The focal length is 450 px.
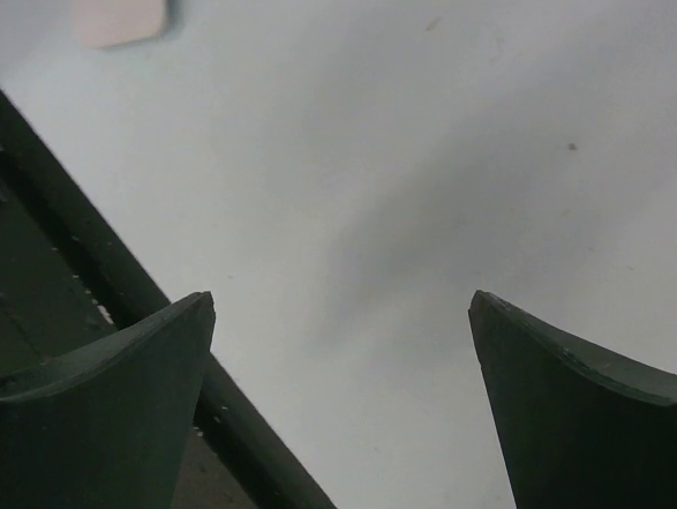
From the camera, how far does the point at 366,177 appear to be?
0.270m

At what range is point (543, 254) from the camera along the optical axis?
25.4 centimetres

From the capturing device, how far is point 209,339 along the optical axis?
14.6 cm

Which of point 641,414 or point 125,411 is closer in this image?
point 641,414

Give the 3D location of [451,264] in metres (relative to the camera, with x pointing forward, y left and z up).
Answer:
(0.264, -0.066, -0.006)

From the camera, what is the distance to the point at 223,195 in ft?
0.945

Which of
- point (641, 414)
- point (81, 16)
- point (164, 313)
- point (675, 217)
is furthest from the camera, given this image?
point (81, 16)

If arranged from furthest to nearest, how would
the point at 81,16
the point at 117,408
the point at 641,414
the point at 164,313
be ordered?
the point at 81,16 → the point at 164,313 → the point at 117,408 → the point at 641,414

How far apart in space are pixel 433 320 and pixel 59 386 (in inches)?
8.65

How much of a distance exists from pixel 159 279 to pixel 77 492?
239 mm

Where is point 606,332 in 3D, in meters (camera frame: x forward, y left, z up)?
(0.250, -0.151, -0.044)

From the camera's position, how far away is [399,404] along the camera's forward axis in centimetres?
27.6

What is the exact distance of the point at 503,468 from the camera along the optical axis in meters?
0.267

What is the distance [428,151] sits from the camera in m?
0.262

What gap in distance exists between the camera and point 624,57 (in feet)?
0.784

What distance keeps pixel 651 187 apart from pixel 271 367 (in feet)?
0.803

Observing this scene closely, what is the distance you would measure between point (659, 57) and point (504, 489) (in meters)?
0.259

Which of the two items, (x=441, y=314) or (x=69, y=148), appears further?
(x=69, y=148)

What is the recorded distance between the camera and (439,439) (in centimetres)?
27.3

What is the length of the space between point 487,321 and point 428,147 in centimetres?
15.4

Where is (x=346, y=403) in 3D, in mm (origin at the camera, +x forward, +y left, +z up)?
(283, -5, -93)

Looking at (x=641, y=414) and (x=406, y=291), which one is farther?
(x=406, y=291)

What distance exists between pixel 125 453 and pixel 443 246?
0.207 metres
